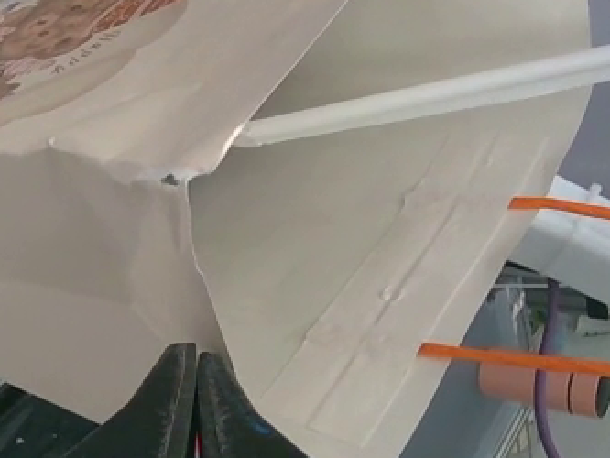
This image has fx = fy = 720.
Operator: Where along the depth axis is point 398,76, counting from the camera (centimetres)?
Robot: 34.0cm
Operator: Where along the depth axis is point 385,303, counting from the camera (centimetres)?
Robot: 25.4cm
Operator: Where along the depth axis is point 422,24, counting from the camera (centimetres)?
Robot: 32.8cm
